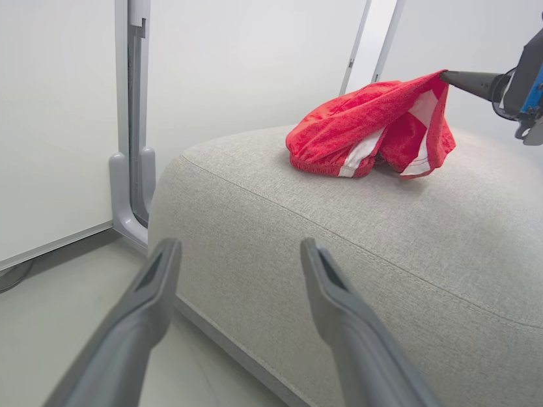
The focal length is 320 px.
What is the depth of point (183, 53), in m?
0.715
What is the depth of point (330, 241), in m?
0.345
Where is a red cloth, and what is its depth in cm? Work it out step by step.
Position in the image: (383, 119)
Edges: (288, 149), (445, 121)
Size in the image = √((445 - 288)² + (149 - 121)²) = 159 px
Real size ≈ 18.7 cm
Depth = focal length × real size / size in the image = 320 × 18.7 / 159 = 37.6 cm
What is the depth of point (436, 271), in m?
0.303
